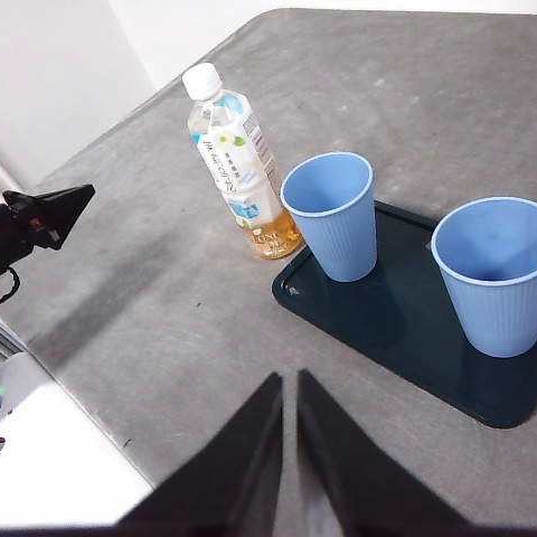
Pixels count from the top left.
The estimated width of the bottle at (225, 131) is 5.8 cm.
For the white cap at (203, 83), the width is 2.8 cm.
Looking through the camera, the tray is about 45.4 cm away.
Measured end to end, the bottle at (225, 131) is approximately 21.0 cm.
